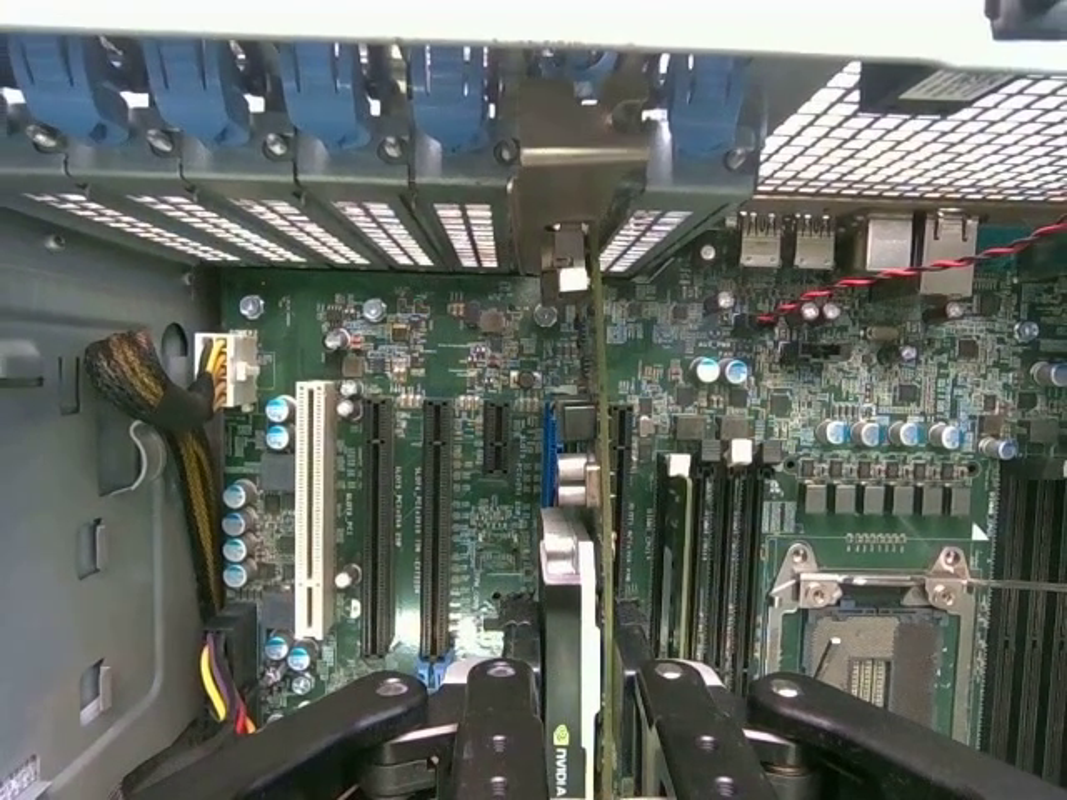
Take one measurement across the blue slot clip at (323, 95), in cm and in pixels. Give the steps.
Physical size: about 1.2 cm
Edge pixels: (286, 101), (363, 89)
Size in the image = sqrt((363 - 286)^2 + (101 - 89)^2) = 78 px
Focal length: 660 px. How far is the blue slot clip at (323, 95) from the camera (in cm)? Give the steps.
Depth = focal length * physical size / size in the image = 660 * 1.2 / 78 = 10.2 cm
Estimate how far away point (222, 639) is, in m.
0.206
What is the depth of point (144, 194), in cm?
12.6
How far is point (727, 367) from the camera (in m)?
0.221
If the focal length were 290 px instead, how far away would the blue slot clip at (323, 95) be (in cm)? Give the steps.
Depth = focal length * physical size / size in the image = 290 * 1.2 / 78 = 4.5 cm
